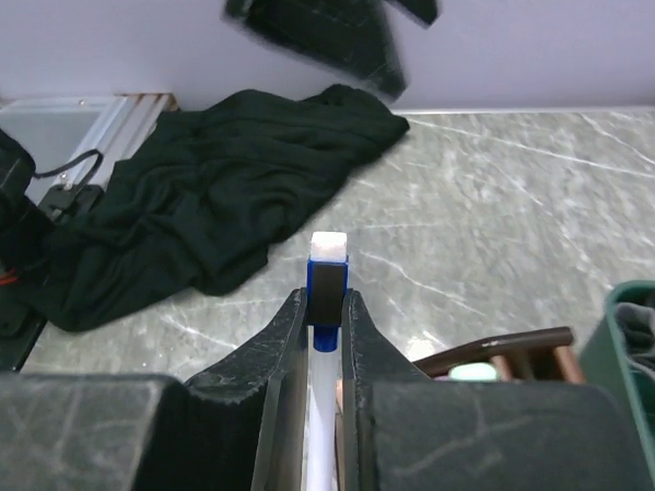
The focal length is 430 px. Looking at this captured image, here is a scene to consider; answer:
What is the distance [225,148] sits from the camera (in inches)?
19.27

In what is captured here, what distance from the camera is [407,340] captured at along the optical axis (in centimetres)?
37.2

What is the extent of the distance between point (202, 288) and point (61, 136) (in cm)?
37.7

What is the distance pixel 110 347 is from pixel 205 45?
40.8 cm

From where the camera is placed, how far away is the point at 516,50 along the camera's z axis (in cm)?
53.3

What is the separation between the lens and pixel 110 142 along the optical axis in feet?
1.945

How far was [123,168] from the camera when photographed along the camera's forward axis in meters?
0.531

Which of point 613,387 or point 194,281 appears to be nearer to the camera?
point 613,387

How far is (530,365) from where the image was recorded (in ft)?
0.754

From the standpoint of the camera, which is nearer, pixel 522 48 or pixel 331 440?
pixel 331 440

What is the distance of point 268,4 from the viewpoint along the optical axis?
18.3cm

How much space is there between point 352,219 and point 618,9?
0.395 metres

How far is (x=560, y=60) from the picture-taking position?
53.5 cm

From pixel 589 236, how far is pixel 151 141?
1.747 ft

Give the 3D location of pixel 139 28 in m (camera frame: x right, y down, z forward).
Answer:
(-0.249, -0.287, 0.574)

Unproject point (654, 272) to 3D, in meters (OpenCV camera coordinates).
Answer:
(0.302, 0.025, 0.382)

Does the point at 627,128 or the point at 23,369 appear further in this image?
the point at 627,128

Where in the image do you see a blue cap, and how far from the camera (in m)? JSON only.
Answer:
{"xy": [326, 338], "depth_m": 0.146}
